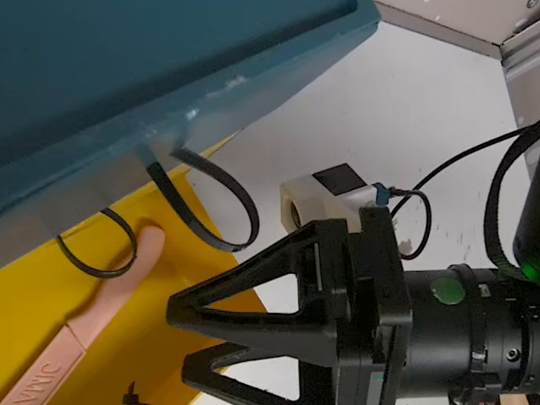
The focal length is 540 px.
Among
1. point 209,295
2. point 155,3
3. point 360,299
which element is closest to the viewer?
point 155,3

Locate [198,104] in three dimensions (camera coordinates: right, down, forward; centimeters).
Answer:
(-1.9, -2.4, 15.0)

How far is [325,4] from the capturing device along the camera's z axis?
19.8 cm

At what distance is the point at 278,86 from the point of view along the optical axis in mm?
188

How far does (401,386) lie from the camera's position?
21.4 cm

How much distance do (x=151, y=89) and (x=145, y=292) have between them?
235 mm

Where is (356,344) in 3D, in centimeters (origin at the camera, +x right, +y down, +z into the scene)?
(3.3, 5.0, 19.8)

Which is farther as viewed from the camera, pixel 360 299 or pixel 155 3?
pixel 360 299

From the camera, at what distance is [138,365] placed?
1.114ft

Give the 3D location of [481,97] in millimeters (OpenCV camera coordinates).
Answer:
(281, -126, 727)

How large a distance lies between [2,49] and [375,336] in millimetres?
143

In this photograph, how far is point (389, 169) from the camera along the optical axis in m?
0.563

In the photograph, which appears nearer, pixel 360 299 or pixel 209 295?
pixel 360 299

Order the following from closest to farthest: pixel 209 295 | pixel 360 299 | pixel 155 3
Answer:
pixel 155 3 → pixel 360 299 → pixel 209 295

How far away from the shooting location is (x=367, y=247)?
0.215 meters

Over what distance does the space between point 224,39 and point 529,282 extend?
15.8 cm

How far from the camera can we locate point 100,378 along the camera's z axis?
325 millimetres

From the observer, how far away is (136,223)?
36.6 centimetres

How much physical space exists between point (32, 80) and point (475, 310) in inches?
6.97

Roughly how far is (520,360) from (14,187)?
193 millimetres

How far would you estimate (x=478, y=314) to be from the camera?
21.6 cm
